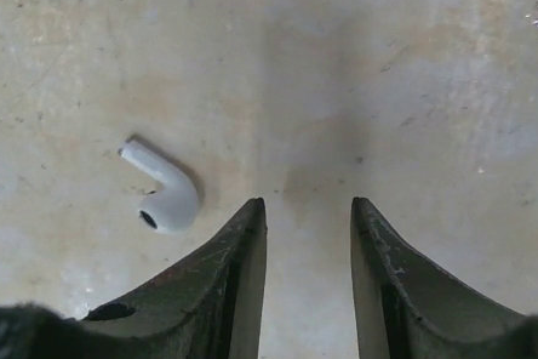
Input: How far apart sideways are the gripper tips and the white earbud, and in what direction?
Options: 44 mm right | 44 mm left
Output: 44 mm left
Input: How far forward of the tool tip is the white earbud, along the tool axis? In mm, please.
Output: 9 mm
